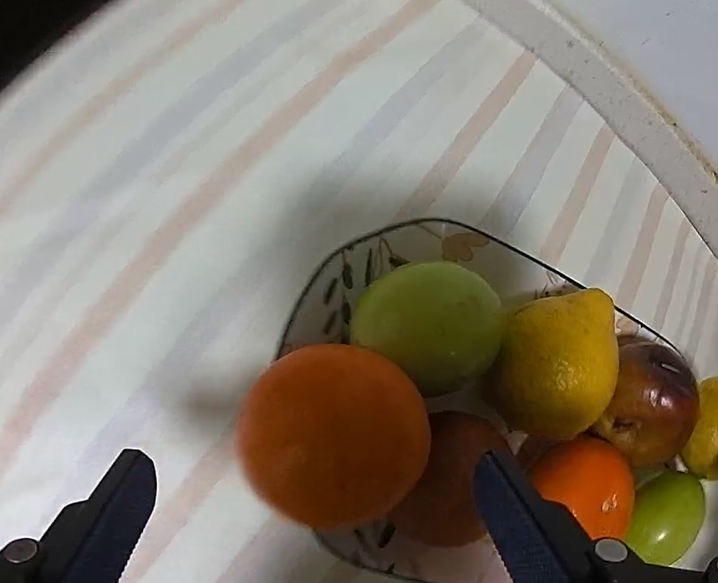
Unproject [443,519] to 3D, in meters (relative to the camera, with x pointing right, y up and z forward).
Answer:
(0.032, -0.081, 0.153)

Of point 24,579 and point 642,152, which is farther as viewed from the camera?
point 642,152

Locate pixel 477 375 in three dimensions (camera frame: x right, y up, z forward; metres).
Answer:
(0.046, -0.032, 0.175)

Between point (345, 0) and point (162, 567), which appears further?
point (345, 0)

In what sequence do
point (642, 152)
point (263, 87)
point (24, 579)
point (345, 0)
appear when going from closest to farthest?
point (24, 579) < point (263, 87) < point (345, 0) < point (642, 152)

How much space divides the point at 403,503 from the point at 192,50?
25.1cm

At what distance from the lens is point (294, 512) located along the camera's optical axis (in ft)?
0.425

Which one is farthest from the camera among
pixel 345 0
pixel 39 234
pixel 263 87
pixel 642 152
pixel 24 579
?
pixel 642 152

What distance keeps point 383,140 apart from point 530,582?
21.9 centimetres

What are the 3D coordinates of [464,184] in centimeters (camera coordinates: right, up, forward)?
(5.9, 6.0, 25.2)

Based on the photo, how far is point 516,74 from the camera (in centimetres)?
28.8

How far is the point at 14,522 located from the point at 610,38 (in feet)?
1.475

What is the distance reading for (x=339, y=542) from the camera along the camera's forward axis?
0.167m

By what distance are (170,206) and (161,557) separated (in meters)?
0.163

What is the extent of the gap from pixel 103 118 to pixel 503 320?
0.216 m

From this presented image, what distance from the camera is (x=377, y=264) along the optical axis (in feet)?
0.668

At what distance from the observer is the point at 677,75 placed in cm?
24.2

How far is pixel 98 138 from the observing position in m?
0.203

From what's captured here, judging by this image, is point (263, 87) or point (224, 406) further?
point (263, 87)

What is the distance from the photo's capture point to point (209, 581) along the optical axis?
0.171 meters

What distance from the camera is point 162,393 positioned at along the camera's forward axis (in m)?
0.186

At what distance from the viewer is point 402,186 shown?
241 millimetres

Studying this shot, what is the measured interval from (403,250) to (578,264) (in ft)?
0.417
